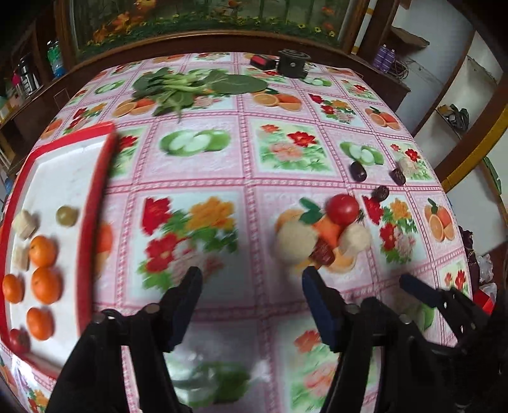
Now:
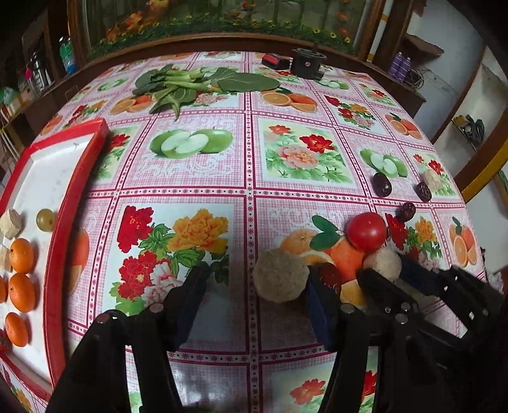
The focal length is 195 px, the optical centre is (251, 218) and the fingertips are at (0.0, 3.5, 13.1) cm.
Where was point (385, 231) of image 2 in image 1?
[360, 209]
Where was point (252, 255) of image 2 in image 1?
[255, 230]
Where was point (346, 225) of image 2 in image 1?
[326, 205]
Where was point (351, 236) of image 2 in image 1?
[330, 214]
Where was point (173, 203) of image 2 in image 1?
[186, 193]
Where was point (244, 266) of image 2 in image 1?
[249, 238]
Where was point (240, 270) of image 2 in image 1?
[246, 242]
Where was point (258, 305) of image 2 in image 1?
[263, 267]
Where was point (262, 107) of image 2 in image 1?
[253, 108]
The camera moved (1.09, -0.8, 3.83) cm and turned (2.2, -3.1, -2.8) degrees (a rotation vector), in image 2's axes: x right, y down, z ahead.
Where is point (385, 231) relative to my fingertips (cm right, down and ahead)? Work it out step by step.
Match in image 1: (360, 209)
Lens distortion: too large to triangulate
Depth by eye ≈ 12.5 cm
Right of the camera ≈ 10.4 cm
Down from the camera ≈ 1.0 cm
Offset = (right, down, depth) - fingertips = (10.4, 1.0, 12.5) - (0.0, 3.5, 13.1) = (10.4, -2.5, -0.6) cm
Between the fingers? no
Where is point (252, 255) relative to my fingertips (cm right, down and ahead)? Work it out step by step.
Match in image 1: (255, 230)
Lens distortion: small
Corrected for the turn = (255, 230) rotated by (-2.2, 3.1, 2.8) degrees = (265, 238)
Parallax in y = 238 - 255 = -17 px
Pixels from centre = 238 - 218 = 20 px
Depth = (focal length · move down - pixels from centre · move ahead) / parallax = (195 · (-0.8) - 20 · 3.83) / (-17) = (-156 - 76.6) / (-17) = -232.6 / (-17) = 13.7 cm
Right of the camera = (x - centre x) · depth / focal length = (252 - 251) · 13.7 / 195 = 0.1 cm
Down from the camera = (y - centre y) · depth / focal length = (255 - 218) · 13.7 / 195 = 2.6 cm
Offset = (right, down, depth) - fingertips = (0.1, 2.6, 13.7) - (0.0, 3.5, 13.1) = (0.1, -0.9, 0.6) cm
Between the fingers? maybe
